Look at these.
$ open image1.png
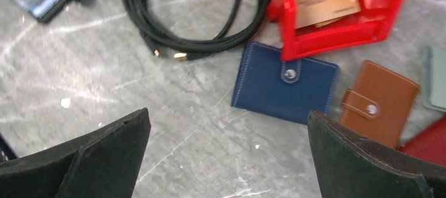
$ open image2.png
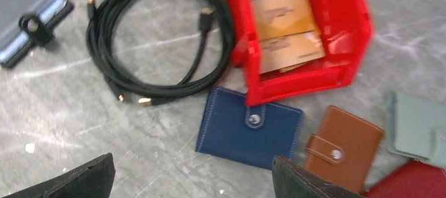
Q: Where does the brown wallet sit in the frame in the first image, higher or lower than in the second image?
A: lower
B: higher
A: B
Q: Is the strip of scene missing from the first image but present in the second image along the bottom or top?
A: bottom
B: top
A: B
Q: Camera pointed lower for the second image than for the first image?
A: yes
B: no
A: B
